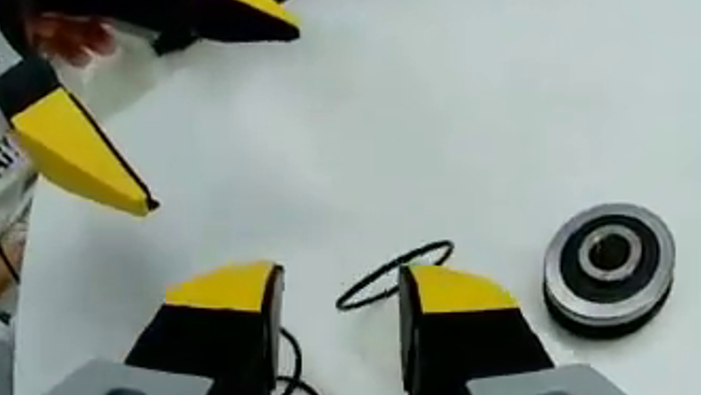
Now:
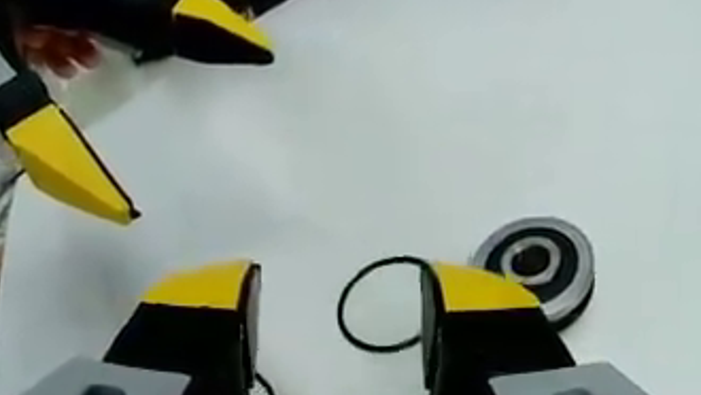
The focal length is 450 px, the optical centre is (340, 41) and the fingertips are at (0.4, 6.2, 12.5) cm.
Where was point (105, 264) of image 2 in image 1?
[126, 258]
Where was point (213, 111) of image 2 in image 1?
[241, 98]
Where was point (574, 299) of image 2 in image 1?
[655, 295]
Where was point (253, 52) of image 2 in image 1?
[277, 27]
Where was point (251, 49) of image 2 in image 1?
[275, 24]
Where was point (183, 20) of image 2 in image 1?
out of view
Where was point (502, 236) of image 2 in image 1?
[578, 224]
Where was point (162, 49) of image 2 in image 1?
[184, 36]
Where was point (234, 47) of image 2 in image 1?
[256, 23]
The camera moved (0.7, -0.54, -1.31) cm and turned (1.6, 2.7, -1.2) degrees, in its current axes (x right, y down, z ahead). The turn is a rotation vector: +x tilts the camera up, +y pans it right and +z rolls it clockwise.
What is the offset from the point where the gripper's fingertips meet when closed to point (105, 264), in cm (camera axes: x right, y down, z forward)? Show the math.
Match in image 1: (126, 258)
Lens distortion: too large to triangulate
Estimated depth ~ 22.5 cm
Right of the camera ~ -14.5 cm
Down from the camera ~ 13.7 cm
Offset = (right, down, depth) - fingertips = (-14.5, 13.7, 22.5) - (0.4, 6.2, 12.5) = (-14.9, 7.5, 10.0) cm
Between the fingers? no
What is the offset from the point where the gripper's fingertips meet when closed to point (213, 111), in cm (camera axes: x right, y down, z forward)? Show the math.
Match in image 1: (241, 98)
Lens distortion: small
With the camera's turn undone = (241, 98) rotated by (-1.6, -2.7, 1.2) degrees = (217, 109)
Disparity in x = 217 - 213 = 4 px, too small to triangulate
Estimated depth ~ 37.0 cm
Right of the camera ~ -10.8 cm
Down from the camera ~ 6.0 cm
Offset = (right, down, depth) - fingertips = (-10.8, 6.0, 37.0) - (0.4, 6.2, 12.5) = (-11.2, -0.2, 24.5) cm
Between the fingers? no
